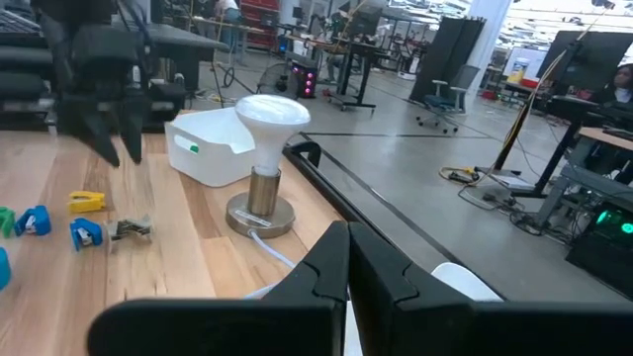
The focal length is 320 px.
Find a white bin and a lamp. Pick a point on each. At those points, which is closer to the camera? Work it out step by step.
White bin: pixel (219, 159), depth ≈ 50.1 cm
Lamp: pixel (273, 117), depth ≈ 37.6 cm
Comparison: 37.6 < 50.1
Answer: lamp
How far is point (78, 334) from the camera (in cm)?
26.9
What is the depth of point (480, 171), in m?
3.339
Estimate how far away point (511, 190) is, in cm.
298.1
